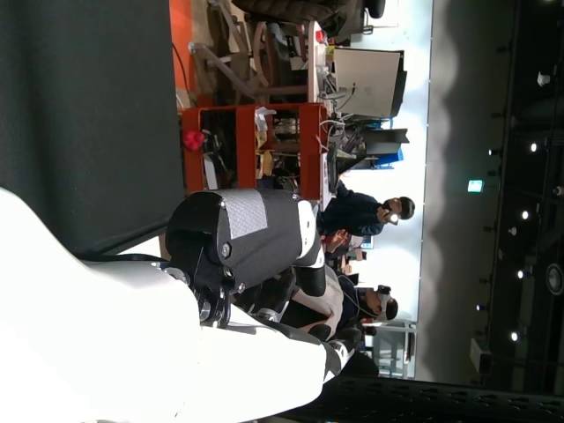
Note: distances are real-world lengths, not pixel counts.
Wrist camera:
The direct distance between point <423, 122> and point <539, 38> works out to 1.6 m.
Relative to the camera, point <433, 144> sits at a depth of 4.9 m.
Seen from the camera, point <423, 122> lies at a depth of 4.9 m.
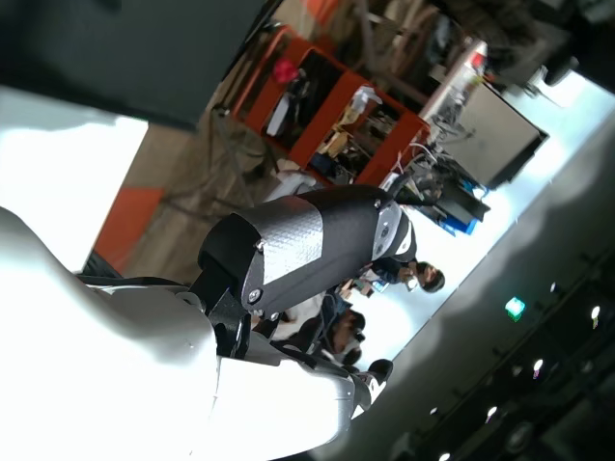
The direct distance between point <15, 143> and point <312, 40> works out to 1.8 m.
Relative to the camera, point <120, 172> sits at a depth of 0.4 m.
Seen from the camera, point <596, 256> lies at a depth of 4.5 m.
